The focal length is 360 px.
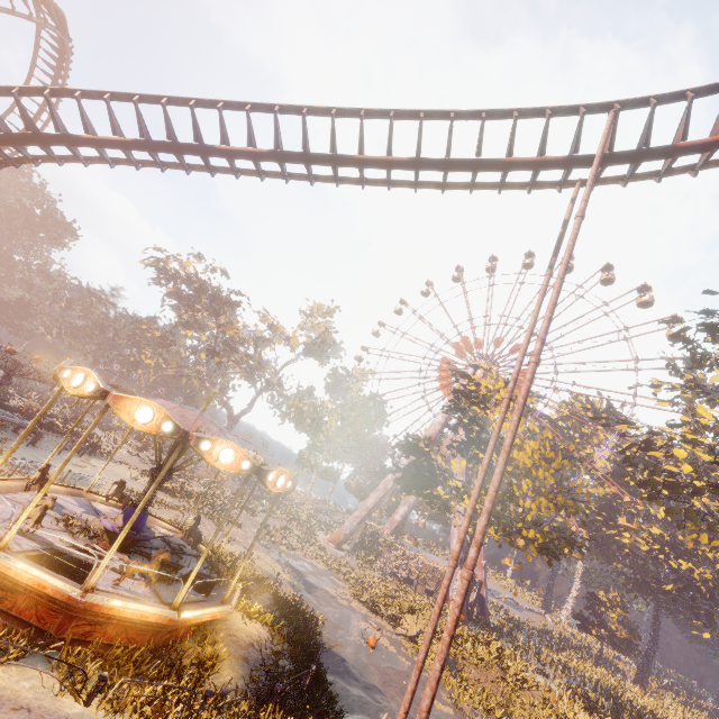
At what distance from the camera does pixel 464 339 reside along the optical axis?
5175cm

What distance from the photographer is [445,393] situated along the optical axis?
5078 cm

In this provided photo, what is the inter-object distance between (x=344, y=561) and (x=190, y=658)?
29328 millimetres

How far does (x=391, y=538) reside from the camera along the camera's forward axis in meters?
43.7

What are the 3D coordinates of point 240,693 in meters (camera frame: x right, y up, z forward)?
(-2.65, -7.47, 8.03)

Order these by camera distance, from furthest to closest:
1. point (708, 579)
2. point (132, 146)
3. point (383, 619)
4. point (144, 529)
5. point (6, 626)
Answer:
point (708, 579) → point (383, 619) → point (132, 146) → point (144, 529) → point (6, 626)

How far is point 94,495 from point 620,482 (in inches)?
2433

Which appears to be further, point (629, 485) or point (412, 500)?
point (629, 485)

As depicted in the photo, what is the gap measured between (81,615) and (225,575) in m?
4.72

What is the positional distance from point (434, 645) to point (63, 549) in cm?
2210

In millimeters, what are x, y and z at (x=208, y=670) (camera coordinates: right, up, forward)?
(-3573, -7345, 8500)

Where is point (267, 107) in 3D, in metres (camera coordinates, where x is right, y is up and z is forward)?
(-2.87, 7.89, 11.25)

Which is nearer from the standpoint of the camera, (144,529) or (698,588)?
(144,529)

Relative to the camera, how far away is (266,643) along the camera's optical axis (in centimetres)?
1012

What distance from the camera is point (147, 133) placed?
39.2 ft

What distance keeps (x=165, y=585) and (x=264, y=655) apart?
126 inches

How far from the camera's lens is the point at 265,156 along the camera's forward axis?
454 inches

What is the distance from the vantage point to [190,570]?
441 inches

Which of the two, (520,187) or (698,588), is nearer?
(520,187)

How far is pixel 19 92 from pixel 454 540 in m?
40.7

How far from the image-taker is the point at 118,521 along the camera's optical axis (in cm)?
1045

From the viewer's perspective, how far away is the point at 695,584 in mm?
37938

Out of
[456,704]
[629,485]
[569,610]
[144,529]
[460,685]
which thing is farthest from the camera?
[569,610]
